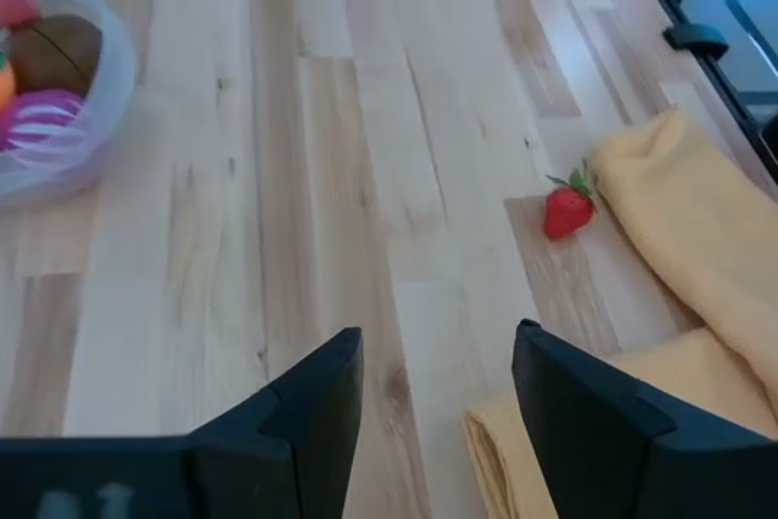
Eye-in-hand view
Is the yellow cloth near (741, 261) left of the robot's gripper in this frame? no
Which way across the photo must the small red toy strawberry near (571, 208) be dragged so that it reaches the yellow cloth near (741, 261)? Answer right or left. right
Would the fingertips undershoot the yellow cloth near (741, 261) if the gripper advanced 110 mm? yes
